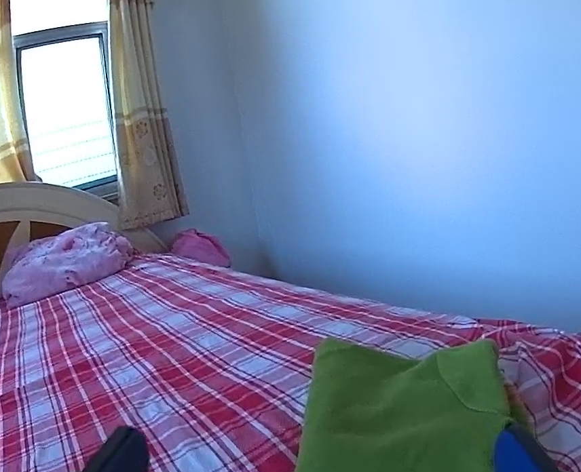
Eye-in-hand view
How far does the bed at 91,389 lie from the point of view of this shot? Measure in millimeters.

Approximately 608 millimeters

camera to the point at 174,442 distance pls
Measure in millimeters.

Approximately 424 millimeters

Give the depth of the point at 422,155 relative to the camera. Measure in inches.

Approximately 61.4 inches

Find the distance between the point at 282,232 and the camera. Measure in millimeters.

Approximately 2405 millimeters

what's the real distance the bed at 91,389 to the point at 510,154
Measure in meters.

Approximately 1.366 meters

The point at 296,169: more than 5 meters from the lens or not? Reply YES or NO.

NO

